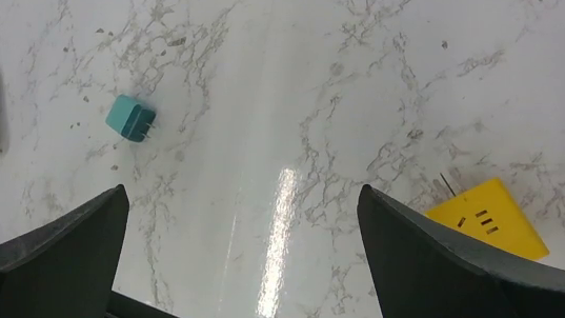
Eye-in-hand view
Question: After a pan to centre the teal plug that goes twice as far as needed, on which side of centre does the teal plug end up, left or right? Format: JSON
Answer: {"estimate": "right"}

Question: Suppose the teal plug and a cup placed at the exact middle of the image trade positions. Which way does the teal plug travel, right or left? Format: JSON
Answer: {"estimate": "right"}

